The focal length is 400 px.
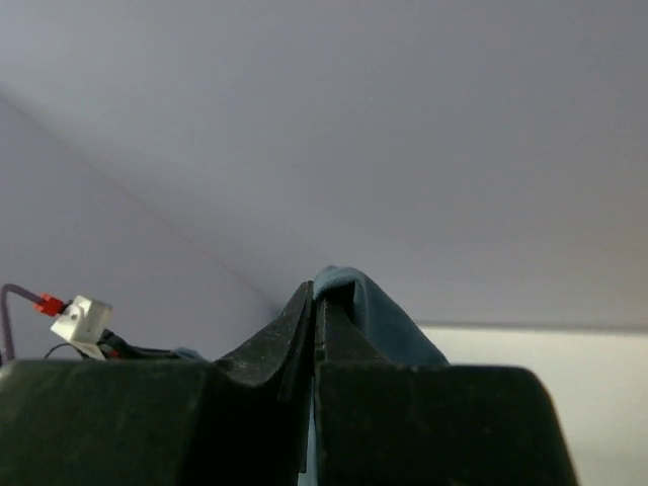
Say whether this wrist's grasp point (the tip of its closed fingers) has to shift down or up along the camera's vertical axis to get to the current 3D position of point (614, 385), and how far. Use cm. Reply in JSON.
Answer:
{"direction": "down", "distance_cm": 18.1}

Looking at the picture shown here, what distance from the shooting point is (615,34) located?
0.292m

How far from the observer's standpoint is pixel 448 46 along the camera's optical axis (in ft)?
1.111

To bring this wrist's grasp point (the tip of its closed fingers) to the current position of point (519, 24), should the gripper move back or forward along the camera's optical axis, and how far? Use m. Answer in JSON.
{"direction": "forward", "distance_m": 0.157}

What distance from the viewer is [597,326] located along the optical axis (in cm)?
60.3

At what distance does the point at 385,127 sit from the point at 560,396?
0.468 m

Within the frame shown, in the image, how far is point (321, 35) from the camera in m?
0.369

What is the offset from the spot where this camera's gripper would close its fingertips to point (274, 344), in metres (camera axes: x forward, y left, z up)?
(-0.062, 0.007, -0.004)

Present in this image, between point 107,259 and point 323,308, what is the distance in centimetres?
76.4

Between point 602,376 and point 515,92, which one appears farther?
point 602,376

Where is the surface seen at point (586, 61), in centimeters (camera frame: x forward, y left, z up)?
(31.3, -20.3, 14.3)

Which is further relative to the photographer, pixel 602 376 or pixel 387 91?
pixel 602 376

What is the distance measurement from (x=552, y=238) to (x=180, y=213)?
0.652 m

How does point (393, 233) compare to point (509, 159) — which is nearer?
point (509, 159)

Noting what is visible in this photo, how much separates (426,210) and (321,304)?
440mm

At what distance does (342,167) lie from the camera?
0.515 metres

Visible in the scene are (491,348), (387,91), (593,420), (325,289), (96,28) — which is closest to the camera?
(325,289)

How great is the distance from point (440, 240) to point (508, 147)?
7.93 inches

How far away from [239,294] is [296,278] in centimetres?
17.4

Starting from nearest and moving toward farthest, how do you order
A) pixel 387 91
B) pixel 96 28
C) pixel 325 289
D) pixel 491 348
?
pixel 325 289
pixel 387 91
pixel 96 28
pixel 491 348

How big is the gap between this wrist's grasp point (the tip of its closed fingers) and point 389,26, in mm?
285

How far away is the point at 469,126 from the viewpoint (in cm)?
40.0

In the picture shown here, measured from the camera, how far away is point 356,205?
576mm

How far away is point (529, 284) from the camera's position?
0.604 meters

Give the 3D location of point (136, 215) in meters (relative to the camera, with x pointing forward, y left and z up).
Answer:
(0.799, 0.396, 0.052)

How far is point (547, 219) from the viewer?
476 millimetres

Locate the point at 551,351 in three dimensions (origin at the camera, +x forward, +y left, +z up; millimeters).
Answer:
(620, -344, -174)
